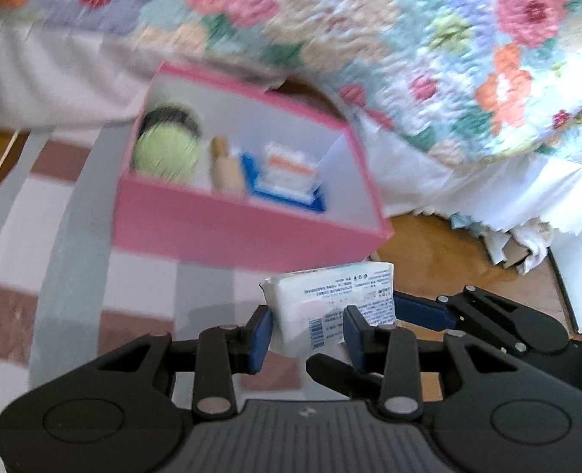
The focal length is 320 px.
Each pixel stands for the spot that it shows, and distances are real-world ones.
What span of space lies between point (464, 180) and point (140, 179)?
576 millimetres

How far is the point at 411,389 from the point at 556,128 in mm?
630

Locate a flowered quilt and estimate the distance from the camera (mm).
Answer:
(451,60), 351 mm

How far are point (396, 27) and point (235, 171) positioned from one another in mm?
282

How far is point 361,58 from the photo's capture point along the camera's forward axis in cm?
37.3

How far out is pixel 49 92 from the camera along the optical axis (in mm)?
279

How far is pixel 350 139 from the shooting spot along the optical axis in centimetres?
45.0

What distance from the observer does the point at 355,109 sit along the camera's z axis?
1.495ft

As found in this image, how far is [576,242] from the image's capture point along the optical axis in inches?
52.66

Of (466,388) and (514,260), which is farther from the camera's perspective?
(514,260)

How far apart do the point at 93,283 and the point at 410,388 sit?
292mm

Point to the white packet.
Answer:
(336,304)

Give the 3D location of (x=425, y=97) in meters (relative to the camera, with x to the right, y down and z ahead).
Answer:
(0.194, -0.205, 0.407)

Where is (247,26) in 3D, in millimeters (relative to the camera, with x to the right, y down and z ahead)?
(-60, -279, 357)

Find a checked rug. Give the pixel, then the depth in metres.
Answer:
[46,240], 0.252 metres

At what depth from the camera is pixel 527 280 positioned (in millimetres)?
971

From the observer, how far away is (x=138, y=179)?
222 mm

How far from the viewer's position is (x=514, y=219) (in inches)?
24.39

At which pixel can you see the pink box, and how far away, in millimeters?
(251,230), 300 millimeters

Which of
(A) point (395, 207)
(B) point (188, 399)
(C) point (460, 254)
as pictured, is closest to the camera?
(B) point (188, 399)

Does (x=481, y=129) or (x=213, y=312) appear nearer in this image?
(x=213, y=312)
